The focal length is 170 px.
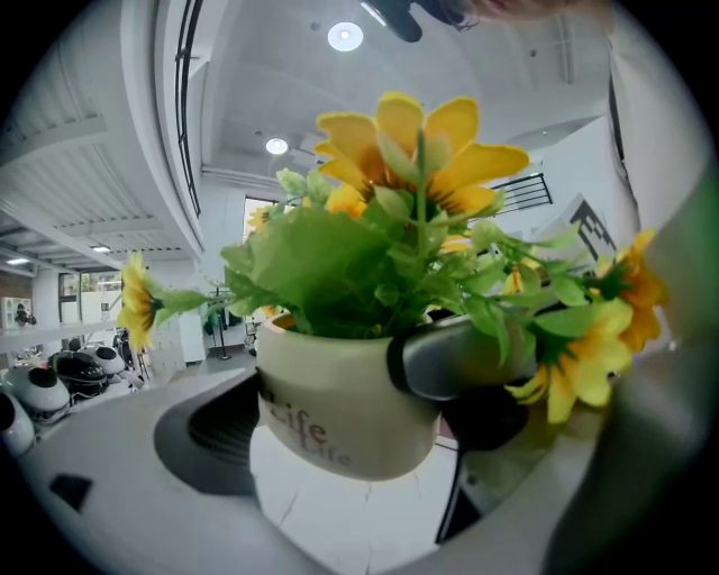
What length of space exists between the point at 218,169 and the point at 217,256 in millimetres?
2285

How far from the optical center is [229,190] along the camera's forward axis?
3585 millimetres

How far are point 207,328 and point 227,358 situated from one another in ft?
2.806

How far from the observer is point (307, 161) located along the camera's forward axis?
154.16 inches

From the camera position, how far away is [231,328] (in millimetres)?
3399

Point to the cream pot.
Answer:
(336, 410)

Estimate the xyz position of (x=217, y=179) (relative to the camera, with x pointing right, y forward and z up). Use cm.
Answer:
(-377.2, 326.1, 286.9)

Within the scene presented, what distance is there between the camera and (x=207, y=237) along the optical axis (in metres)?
3.218

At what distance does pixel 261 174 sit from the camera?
3.974 m

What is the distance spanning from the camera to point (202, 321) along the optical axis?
9.050 ft

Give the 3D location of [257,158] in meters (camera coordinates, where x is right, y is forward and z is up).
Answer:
(-2.983, 3.848, 3.777)

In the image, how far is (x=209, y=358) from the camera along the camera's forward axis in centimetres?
271.3

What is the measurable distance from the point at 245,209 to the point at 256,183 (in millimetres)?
799

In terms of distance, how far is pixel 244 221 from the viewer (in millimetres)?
3897
